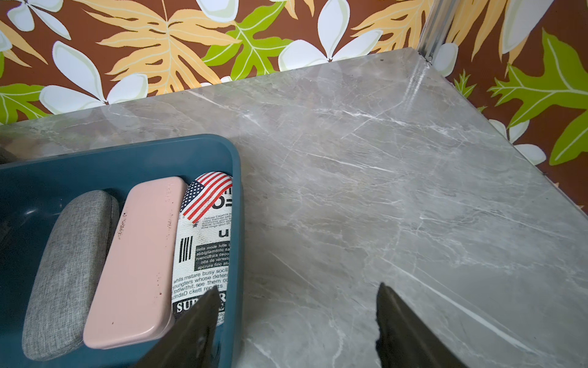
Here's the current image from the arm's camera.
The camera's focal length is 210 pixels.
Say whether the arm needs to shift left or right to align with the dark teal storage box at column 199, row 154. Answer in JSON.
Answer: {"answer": "left"}
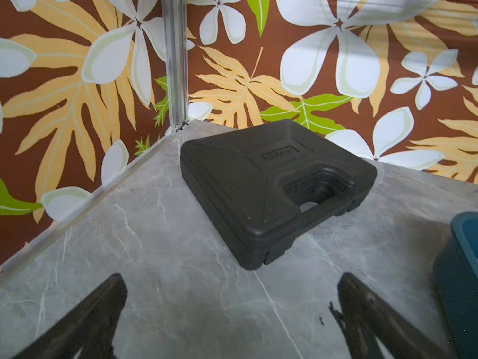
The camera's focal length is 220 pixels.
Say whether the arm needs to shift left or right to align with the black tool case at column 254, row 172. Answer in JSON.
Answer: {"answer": "right"}
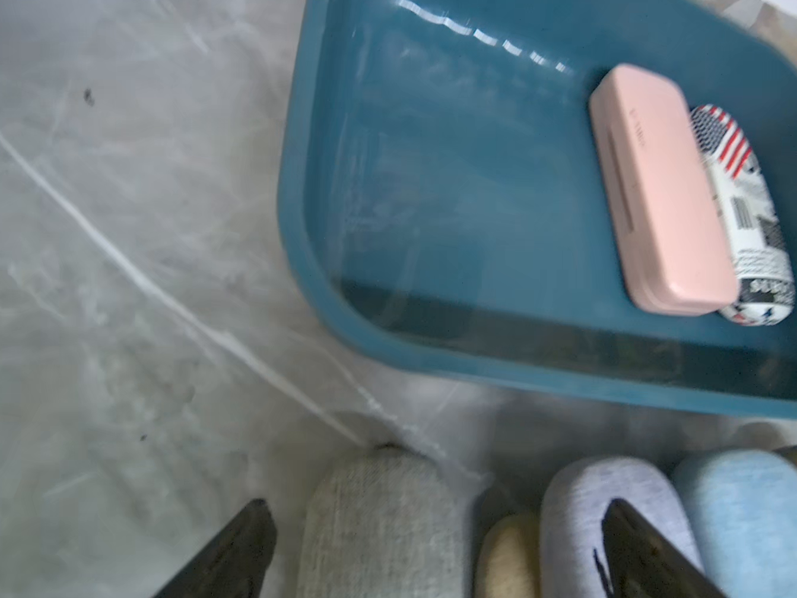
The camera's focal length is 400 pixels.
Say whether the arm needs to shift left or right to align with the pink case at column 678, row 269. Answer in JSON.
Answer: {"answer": "right"}
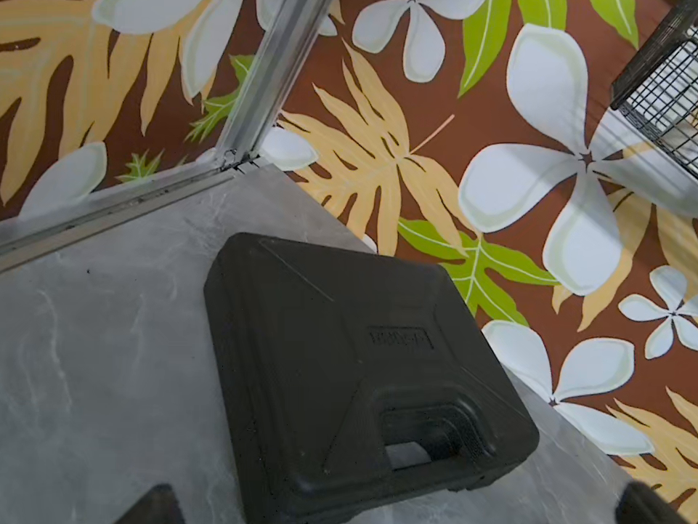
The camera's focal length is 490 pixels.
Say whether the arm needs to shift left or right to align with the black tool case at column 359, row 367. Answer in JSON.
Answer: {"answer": "left"}
